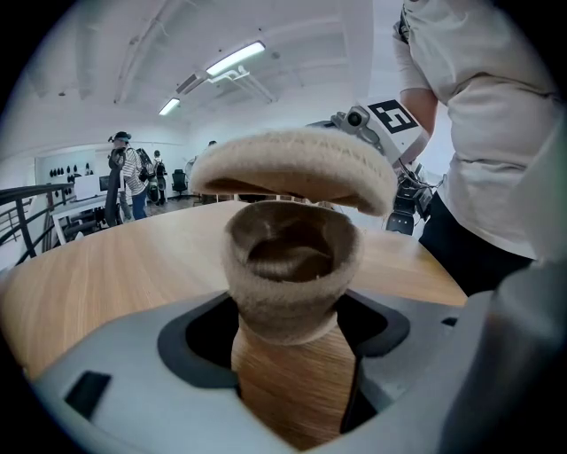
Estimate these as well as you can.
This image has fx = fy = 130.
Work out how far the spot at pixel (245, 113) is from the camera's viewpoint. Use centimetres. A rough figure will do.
About 288 cm
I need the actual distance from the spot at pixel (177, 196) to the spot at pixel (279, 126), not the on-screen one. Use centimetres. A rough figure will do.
About 451 cm
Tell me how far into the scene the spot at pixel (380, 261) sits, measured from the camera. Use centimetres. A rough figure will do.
About 23 cm
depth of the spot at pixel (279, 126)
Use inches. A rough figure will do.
About 106 in
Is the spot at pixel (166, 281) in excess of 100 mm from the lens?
Yes
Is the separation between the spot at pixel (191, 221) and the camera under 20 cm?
No
